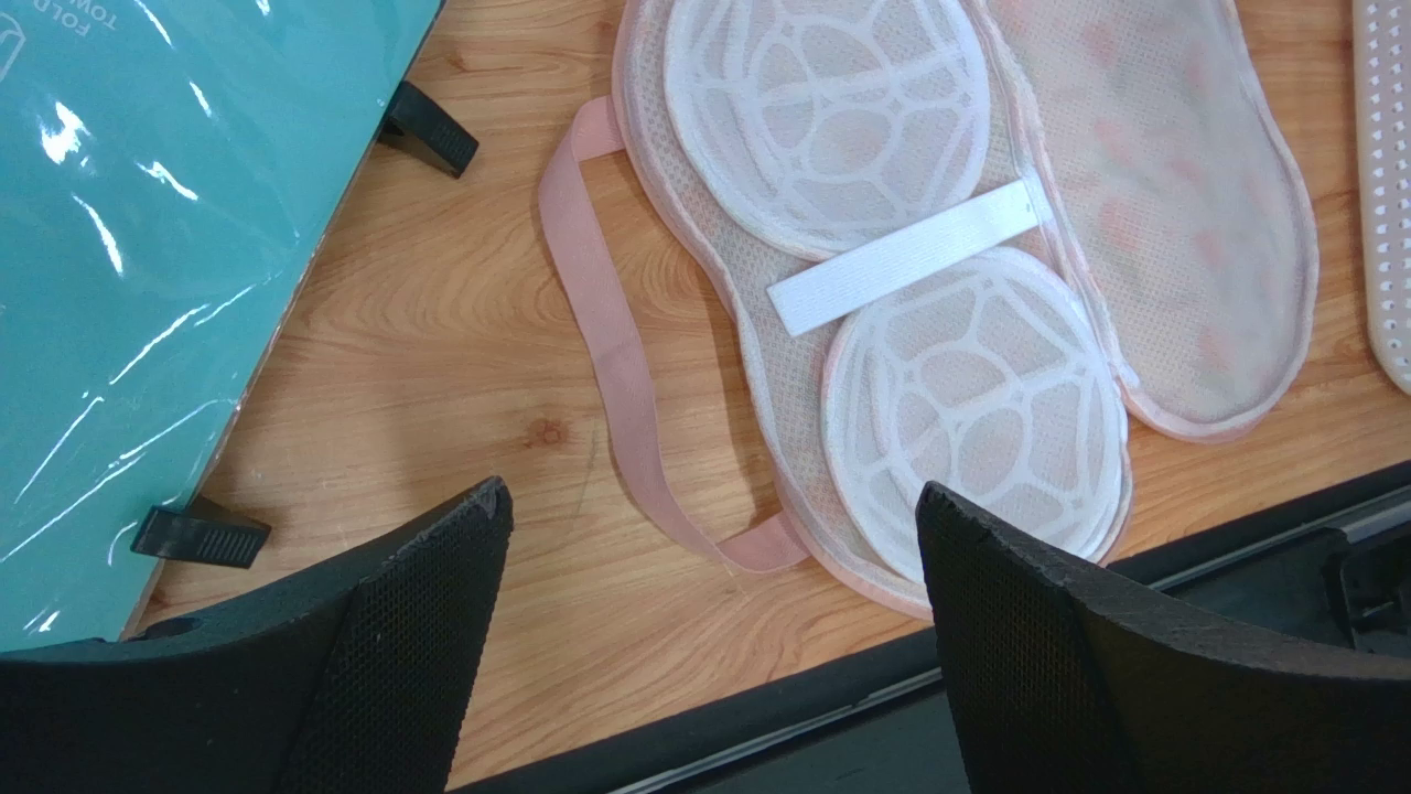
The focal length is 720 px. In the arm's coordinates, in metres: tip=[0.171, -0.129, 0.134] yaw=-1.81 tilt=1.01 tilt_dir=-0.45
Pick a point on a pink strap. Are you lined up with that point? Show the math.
Pink strap: pixel (762, 549)
Going straight down, the gripper lands at: (606, 485)
Offset right in the picture ~ 0.064 m
Offset up in the picture ~ -0.026 m
Picture right, in the arm's axes = (cos(yaw), sin(yaw)) = (cos(-1.81), sin(-1.81)) = (-0.237, -0.972)
Picture up, in the arm's axes = (-sin(yaw), cos(yaw)) = (0.972, -0.237)
Move = offset right * picture right + offset up * picture up = 0.064 * (-0.237, -0.972) + (-0.026) * (0.972, -0.237) = (-0.040, -0.056) m
Target = tip + move = (0.171, -0.129) + (-0.040, -0.056) = (0.131, -0.185) m
Distance to move = sqrt((-0.040)**2 + (-0.056)**2) = 0.069 m
Lined up (within 0.02 m)? 0.069 >= 0.02, so no
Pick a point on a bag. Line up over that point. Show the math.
Bag: pixel (908, 156)
Going straight down, the gripper lands at: (606, 485)
Offset right in the picture ~ 0.123 m
Offset up in the picture ~ 0.141 m
Picture right, in the arm's axes = (cos(yaw), sin(yaw)) = (cos(-1.81), sin(-1.81)) = (-0.237, -0.972)
Picture up, in the arm's axes = (-sin(yaw), cos(yaw)) = (0.972, -0.237)
Move = offset right * picture right + offset up * picture up = 0.123 * (-0.237, -0.972) + 0.141 * (0.972, -0.237) = (0.108, -0.153) m
Target = tip + move = (0.171, -0.129) + (0.108, -0.153) = (0.279, -0.282) m
Distance to move = sqrt(0.108**2 + (-0.153)**2) = 0.187 m
Already lined up (within 0.02 m)? 0.187 >= 0.02, so no
